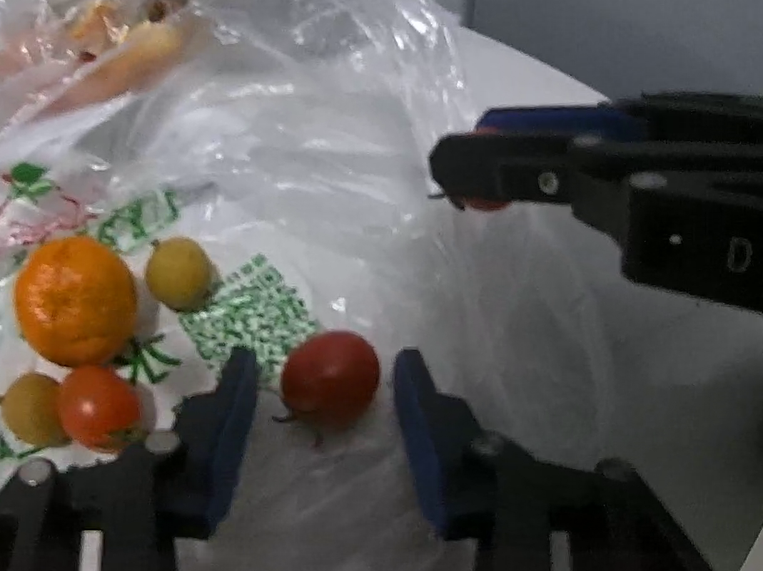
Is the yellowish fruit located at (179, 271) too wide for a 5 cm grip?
No
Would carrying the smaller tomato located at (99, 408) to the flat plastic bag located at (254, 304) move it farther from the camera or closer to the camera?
Farther
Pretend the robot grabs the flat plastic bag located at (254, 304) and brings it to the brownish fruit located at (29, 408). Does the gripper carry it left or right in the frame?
Left
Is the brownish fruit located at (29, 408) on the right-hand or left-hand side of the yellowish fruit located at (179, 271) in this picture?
Left
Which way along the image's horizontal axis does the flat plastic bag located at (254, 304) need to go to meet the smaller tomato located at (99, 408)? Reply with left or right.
Left
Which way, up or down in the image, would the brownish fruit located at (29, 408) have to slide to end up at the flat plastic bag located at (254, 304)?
Up
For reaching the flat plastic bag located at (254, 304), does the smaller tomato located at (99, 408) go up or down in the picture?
Up
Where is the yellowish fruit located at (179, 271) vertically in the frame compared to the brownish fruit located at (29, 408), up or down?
Up
